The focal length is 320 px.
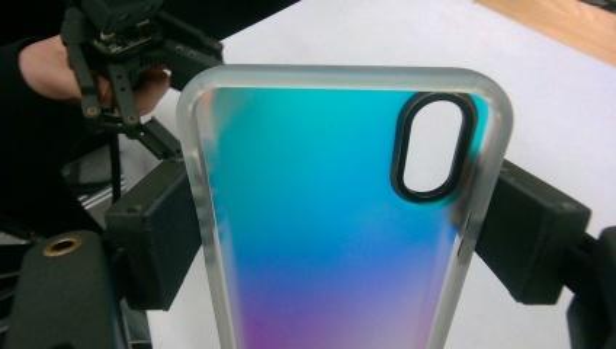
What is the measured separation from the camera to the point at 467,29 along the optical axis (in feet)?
1.25

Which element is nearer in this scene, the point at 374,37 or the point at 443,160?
the point at 443,160

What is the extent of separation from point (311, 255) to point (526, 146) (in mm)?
280

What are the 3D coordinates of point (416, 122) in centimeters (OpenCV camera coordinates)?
(11.2, -5.3, 32.5)

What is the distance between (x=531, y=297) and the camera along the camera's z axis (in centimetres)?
7.2

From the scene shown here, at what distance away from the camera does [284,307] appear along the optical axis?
9.2 cm

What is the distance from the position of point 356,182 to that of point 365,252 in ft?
0.07

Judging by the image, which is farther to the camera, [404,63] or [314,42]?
[314,42]

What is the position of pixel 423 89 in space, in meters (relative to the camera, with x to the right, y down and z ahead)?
(0.025, -0.018, 0.068)

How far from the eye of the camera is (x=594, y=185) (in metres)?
0.25

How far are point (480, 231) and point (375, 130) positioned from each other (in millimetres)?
40

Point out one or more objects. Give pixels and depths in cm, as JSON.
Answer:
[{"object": "phone case", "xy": [342, 211], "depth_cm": 8.3}]

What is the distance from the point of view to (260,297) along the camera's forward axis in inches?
3.61

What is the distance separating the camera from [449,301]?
0.09 meters

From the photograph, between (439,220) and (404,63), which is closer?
(439,220)

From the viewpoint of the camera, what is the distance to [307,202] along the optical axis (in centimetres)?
8.3

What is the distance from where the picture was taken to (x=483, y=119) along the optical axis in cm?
7.1

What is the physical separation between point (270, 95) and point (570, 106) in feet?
1.12
